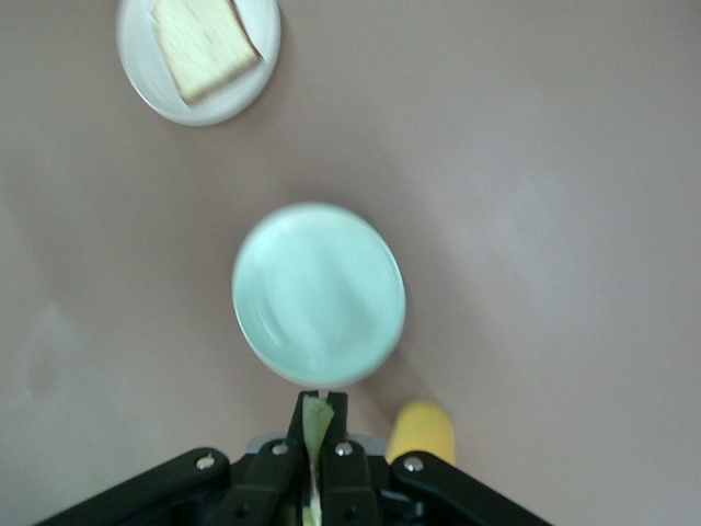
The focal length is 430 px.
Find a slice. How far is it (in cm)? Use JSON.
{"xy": [208, 48], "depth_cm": 48.1}
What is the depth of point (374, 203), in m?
0.471
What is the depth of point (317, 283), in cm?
48.7
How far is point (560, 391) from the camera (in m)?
0.446
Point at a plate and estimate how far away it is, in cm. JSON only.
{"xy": [318, 287], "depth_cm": 48.7}
